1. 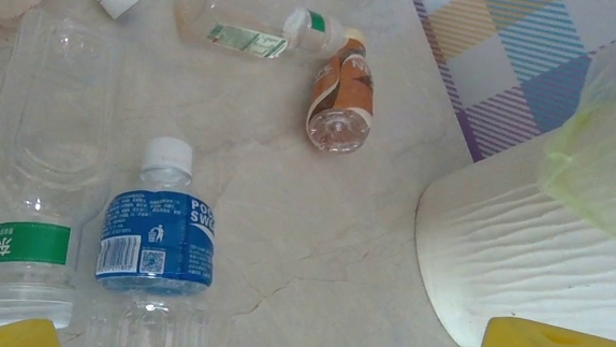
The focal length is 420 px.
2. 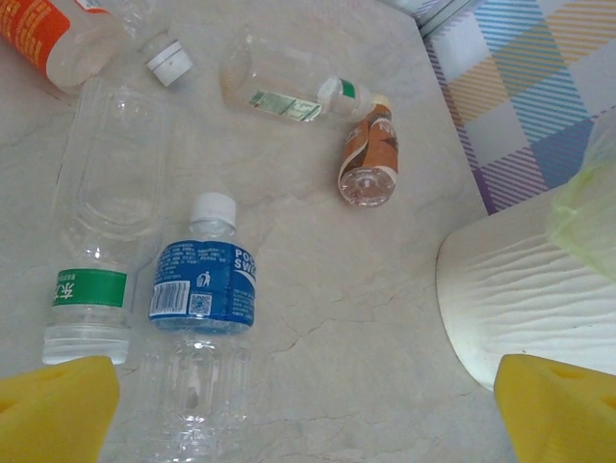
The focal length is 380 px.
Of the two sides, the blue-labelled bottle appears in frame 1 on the left.
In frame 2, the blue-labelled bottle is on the left.
